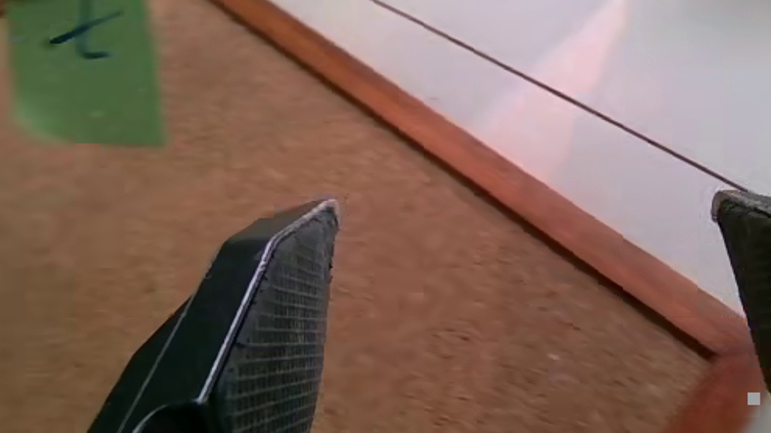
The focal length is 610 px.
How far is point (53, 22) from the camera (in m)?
0.201
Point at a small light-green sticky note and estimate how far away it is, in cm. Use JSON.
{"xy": [84, 67], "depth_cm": 20.6}
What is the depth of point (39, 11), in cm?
20.0
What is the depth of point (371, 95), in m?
0.277
